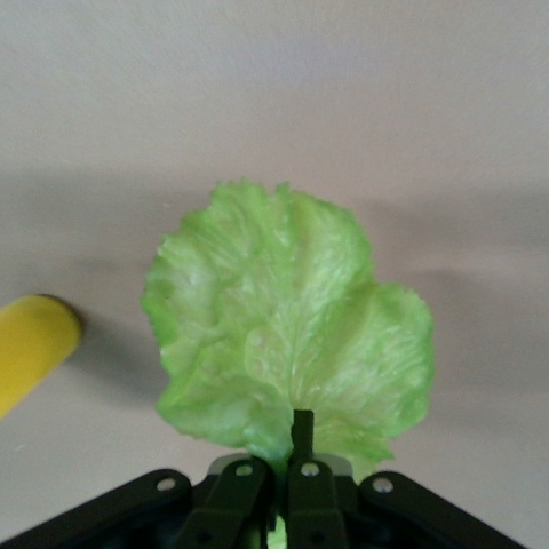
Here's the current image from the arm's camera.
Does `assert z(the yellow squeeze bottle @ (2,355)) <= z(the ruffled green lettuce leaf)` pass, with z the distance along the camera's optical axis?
no

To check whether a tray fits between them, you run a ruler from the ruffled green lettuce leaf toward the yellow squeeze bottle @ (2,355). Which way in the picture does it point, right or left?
left

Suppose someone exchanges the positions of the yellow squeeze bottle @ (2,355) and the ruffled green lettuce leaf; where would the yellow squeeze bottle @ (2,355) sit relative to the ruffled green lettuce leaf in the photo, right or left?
right

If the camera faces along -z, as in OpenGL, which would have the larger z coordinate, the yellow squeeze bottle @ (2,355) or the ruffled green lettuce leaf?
the ruffled green lettuce leaf

